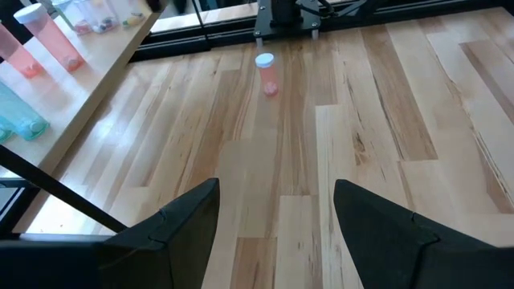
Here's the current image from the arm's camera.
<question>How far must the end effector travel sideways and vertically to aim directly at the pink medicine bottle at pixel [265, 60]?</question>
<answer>0.2 cm to the left and 4.5 cm up</answer>
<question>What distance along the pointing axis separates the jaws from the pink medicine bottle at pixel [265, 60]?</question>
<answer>28.9 cm</answer>
